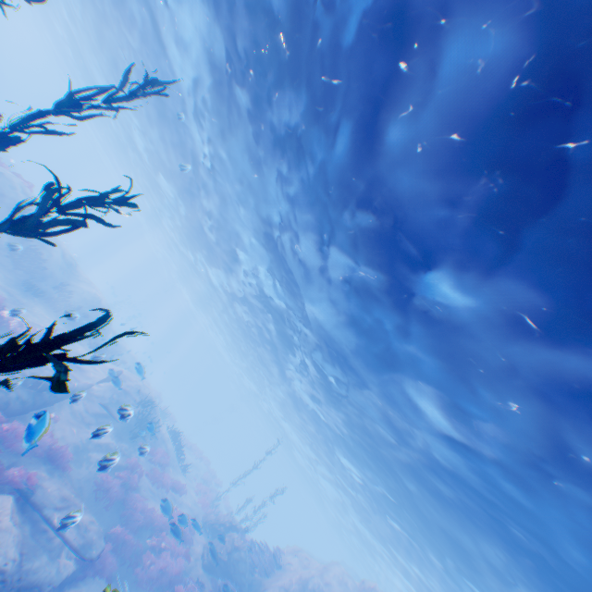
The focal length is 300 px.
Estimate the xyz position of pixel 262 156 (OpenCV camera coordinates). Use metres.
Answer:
(-1.40, -5.76, 12.24)

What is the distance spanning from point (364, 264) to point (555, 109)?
6128 millimetres

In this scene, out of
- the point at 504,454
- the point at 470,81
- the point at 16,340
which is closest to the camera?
the point at 16,340

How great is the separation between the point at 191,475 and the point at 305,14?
32441 mm

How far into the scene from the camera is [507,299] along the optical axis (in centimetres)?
678

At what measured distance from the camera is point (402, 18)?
18.8ft

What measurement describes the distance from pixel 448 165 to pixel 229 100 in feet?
32.2

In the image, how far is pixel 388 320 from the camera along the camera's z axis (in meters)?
10.8

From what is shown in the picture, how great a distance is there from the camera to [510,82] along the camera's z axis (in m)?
4.94

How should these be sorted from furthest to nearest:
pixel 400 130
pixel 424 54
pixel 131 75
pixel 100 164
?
pixel 100 164 > pixel 131 75 > pixel 400 130 > pixel 424 54

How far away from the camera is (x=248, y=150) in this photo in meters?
12.9

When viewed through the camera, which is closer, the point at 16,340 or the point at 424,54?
the point at 16,340

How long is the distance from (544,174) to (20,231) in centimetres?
842

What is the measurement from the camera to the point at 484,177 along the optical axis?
5938mm

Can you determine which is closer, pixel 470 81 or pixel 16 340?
pixel 16 340

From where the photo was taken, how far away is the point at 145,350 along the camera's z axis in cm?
6712

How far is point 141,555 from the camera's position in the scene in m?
13.5

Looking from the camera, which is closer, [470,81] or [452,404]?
[470,81]

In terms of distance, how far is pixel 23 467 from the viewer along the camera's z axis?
1034 cm

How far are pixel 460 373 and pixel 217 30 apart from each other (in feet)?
46.9

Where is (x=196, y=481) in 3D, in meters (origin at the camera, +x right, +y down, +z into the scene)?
(-9.08, 16.94, 27.03)

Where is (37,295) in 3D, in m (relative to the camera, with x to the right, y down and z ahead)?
(-16.92, -0.03, 19.38)

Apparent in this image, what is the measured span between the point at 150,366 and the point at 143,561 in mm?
50145
